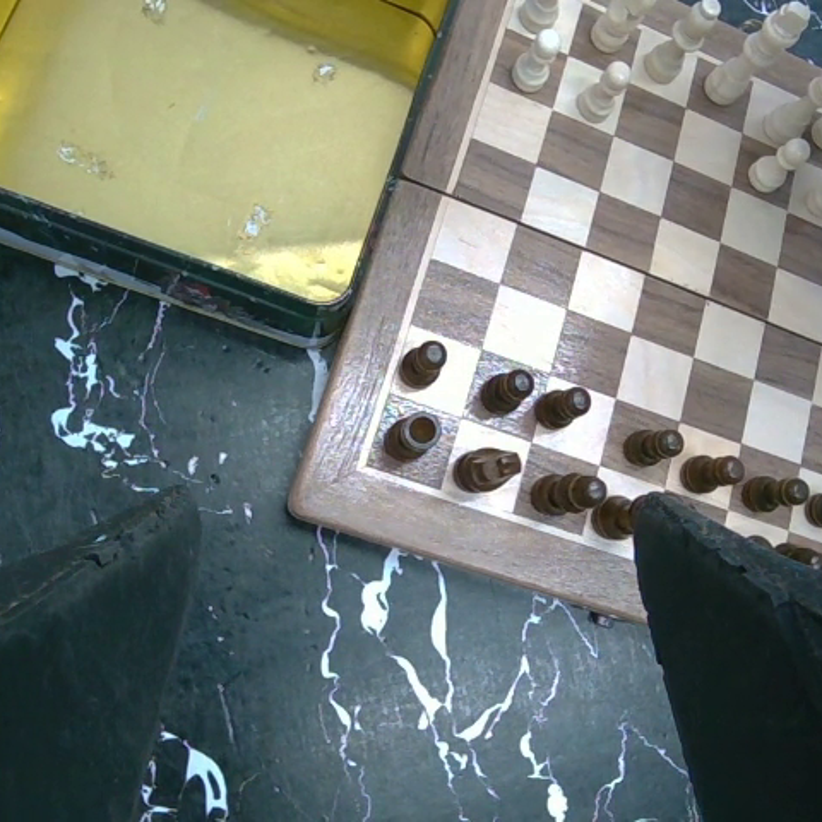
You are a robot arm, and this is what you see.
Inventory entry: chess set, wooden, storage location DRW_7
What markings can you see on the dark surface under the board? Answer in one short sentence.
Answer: It has irregular white, marble-like veins running across it.
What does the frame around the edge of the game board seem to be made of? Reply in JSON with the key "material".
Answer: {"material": "wood"}
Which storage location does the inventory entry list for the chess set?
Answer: DRW_7
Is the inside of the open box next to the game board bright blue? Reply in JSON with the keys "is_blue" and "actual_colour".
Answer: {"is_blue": false, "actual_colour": "gold"}
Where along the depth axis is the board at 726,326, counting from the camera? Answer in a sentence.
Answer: The z-distance from the camera to the board at 726,326 is 32.8 cm.
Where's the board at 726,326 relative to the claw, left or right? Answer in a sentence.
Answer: To line up with the board at 726,326, the gripper must shift right.
